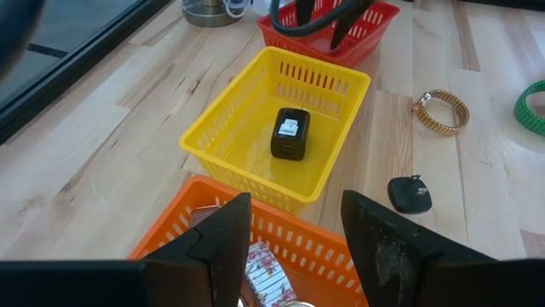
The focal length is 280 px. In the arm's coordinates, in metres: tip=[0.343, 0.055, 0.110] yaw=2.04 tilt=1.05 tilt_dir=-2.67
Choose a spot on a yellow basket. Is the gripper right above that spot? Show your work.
Yellow basket: pixel (222, 128)
Spot straight below the gripper: (289, 286)
Offset right in the image ≈ -0.059 m
Offset up in the image ≈ 0.127 m
Image right, in the arm's axes = (cos(yaw), sin(yaw)) = (cos(2.04), sin(2.04)) = (-0.452, 0.892)
Image up, in the arm's axes = (-sin(yaw), cos(yaw)) = (-0.892, -0.452)
Move = offset right * image right + offset up * image up = -0.059 * (-0.452, 0.892) + 0.127 * (-0.892, -0.452) = (-0.087, -0.110) m
Target = tip + move = (0.343, 0.055) + (-0.087, -0.110) = (0.256, -0.055) m
Length of the move = sqrt((-0.087)^2 + (-0.110)^2) = 0.140 m
Lined up (within 0.02 m)? 0.140 >= 0.02, so no
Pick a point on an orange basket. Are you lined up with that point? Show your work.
Orange basket: pixel (281, 234)
Spot straight below the gripper: (289, 286)
Offset right in the image ≈ -0.006 m
Offset up in the image ≈ 0.023 m
Image right, in the arm's axes = (cos(yaw), sin(yaw)) = (cos(2.04), sin(2.04)) = (-0.452, 0.892)
Image up, in the arm's axes = (-sin(yaw), cos(yaw)) = (-0.892, -0.452)
Move = offset right * image right + offset up * image up = -0.006 * (-0.452, 0.892) + 0.023 * (-0.892, -0.452) = (-0.018, -0.016) m
Target = tip + move = (0.343, 0.055) + (-0.018, -0.016) = (0.325, 0.039) m
Length of the move = sqrt((-0.018)^2 + (-0.016)^2) = 0.024 m
Lined up (within 0.02 m)? 0.024 >= 0.02, so no
